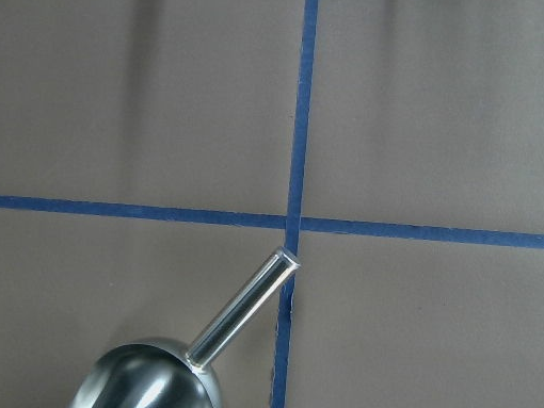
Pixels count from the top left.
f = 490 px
(1) Please determine whether pixel (498, 396) is closer to the camera than pixel (93, 70).
Solution: yep
(2) distance camera pixel (473, 38)
Solution: 0.358m
(3) How far back from the lens is pixel (412, 392)?
Solution: 0.343m
